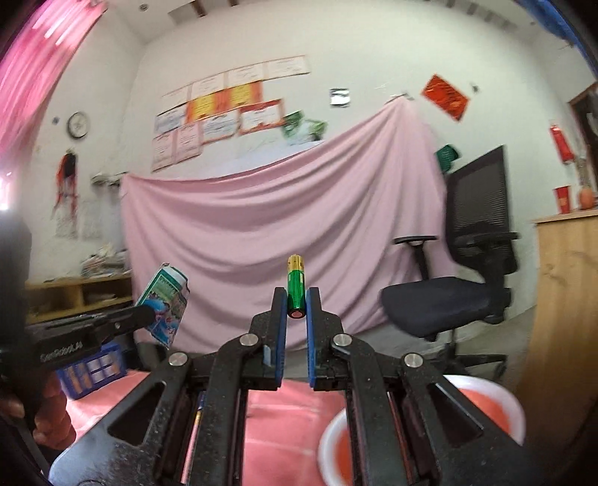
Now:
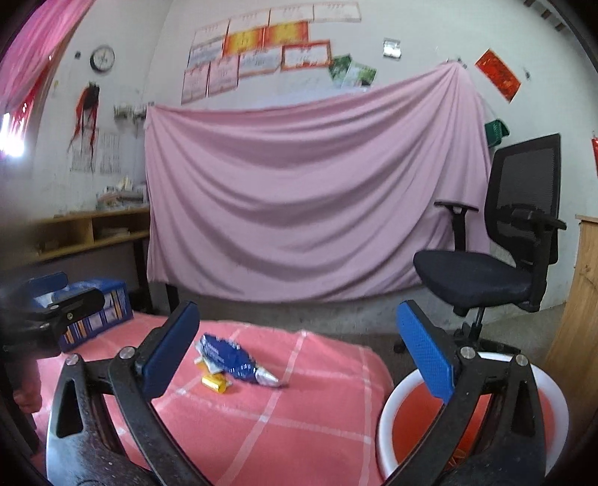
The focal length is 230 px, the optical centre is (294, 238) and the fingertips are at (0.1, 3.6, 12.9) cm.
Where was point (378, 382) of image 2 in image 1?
[329, 411]
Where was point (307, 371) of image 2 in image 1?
[266, 405]
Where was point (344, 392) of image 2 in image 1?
[294, 419]
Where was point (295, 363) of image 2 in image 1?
[258, 400]
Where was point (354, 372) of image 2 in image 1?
[305, 405]
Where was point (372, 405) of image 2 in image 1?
[318, 428]
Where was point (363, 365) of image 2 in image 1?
[314, 399]
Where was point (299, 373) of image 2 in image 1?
[260, 407]
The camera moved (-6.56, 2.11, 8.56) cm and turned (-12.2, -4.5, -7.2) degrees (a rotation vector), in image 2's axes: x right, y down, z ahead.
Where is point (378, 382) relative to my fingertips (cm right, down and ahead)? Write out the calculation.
Match in image 1: (329, 411)
Lens distortion: too large to triangulate
Depth by eye ~ 25.0 cm
Right of the camera ~ 11.3 cm
Down from the camera ~ 19.4 cm
Offset = (right, down, depth) - fingertips = (11.3, 19.4, 25.0) - (0.1, 3.6, 12.9) = (11.2, 15.8, 12.1) cm
Between the fingers? no
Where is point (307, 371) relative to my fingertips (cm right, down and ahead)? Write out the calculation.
Match in image 1: (266, 405)
Lens distortion: too large to triangulate
Depth by eye ~ 26.6 cm
Right of the camera ~ 1.6 cm
Down from the camera ~ 17.5 cm
Offset = (right, down, depth) - fingertips = (1.6, 17.5, 26.6) - (0.1, 3.6, 12.9) = (1.5, 13.9, 13.7) cm
Between the fingers? no
